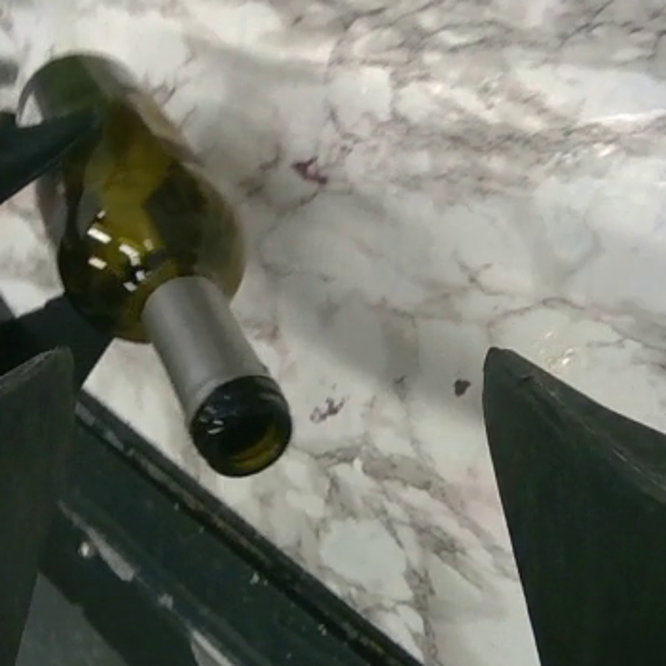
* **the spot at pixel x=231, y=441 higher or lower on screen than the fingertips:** lower
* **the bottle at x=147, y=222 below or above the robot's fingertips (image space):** above
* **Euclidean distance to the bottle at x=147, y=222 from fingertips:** 5 inches
